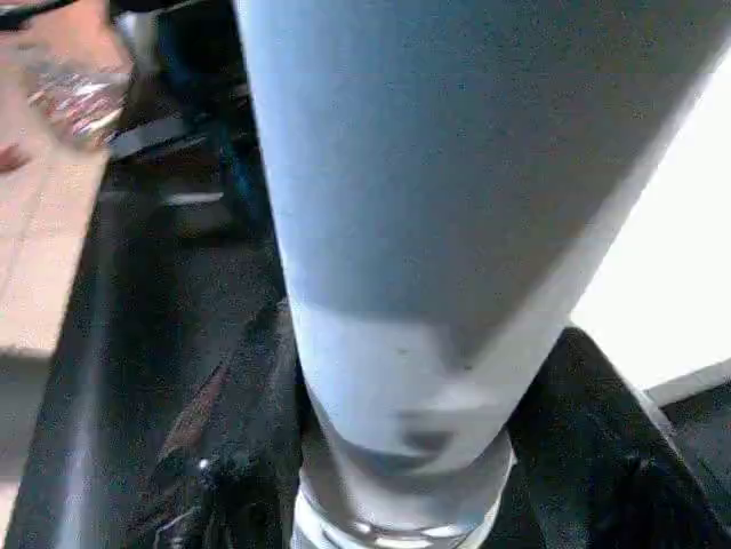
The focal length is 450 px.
range to the tube located at (457, 228): 4.7 centimeters
pixel (171, 462) camera depth: 6.1 centimeters
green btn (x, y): No green btn in view
